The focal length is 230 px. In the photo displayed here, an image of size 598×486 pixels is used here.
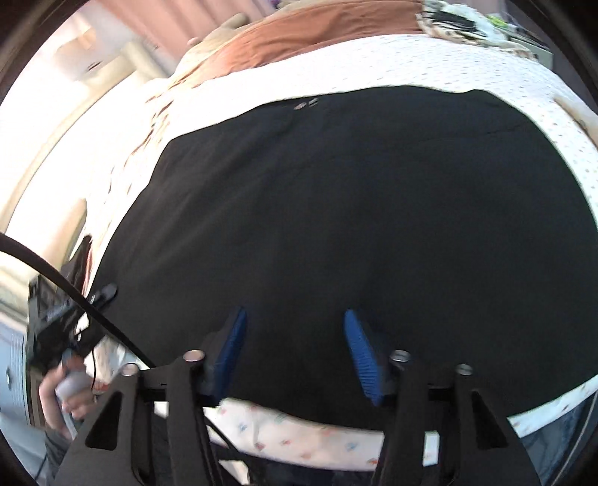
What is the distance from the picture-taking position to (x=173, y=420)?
50 millimetres

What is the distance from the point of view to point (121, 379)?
0.205 ft

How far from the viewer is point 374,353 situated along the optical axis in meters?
0.09

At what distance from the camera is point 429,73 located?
0.28 meters

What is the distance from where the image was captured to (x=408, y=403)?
56 mm

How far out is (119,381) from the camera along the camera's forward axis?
0.201 feet

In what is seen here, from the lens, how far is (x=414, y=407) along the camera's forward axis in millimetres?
55

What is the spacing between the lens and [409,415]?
5.2 cm
